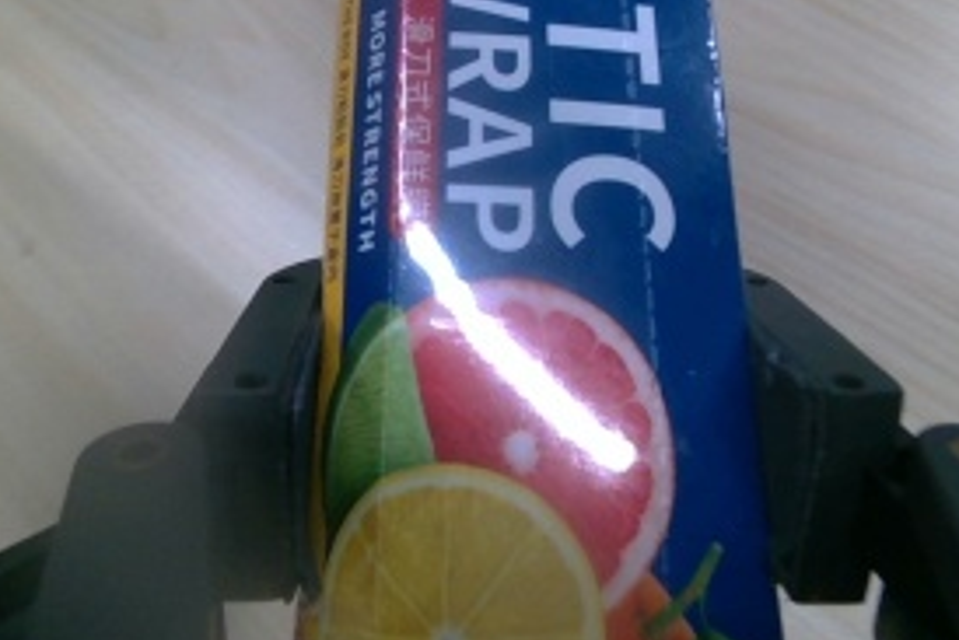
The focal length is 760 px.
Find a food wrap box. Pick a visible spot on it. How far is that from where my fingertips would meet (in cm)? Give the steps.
Where the fingertips would meet: pixel (503, 313), depth ≈ 11.2 cm
Food wrap box: pixel (540, 512), depth ≈ 6.3 cm
Ahead = object depth − fingertip depth = 6.3 − 11.2 = -4.9 cm
Right of the fingertips ≈ -0.1 cm
Down from the fingertips ≈ 1.4 cm
Total distance = √(ahead² + right² + down²) = √((-4.9)² + (-0.1)² + 1.4²) = 5.1 cm
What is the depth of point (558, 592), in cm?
6.2
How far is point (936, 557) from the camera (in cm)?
5.8
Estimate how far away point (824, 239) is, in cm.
23.8
